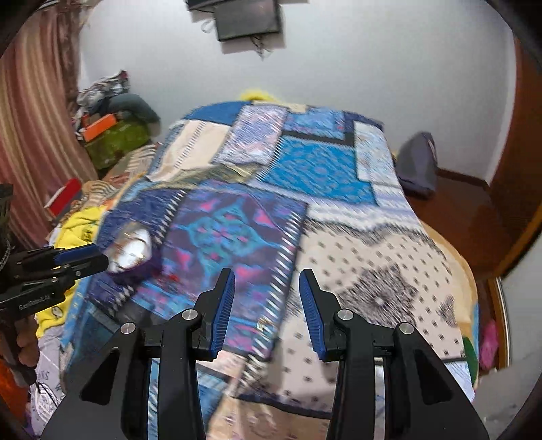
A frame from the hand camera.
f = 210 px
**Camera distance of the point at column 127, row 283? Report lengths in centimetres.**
About 24.9 centimetres from the camera.

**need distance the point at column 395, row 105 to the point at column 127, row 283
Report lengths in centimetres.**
It's about 158.1 centimetres.

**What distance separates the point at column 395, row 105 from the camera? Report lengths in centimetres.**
About 101.9 centimetres from the camera.

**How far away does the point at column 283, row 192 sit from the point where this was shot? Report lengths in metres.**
0.397 metres or so.

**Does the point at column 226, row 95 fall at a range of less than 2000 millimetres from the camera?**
Yes.

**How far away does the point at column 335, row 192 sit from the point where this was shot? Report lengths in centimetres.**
I'd estimate 42.8 centimetres.

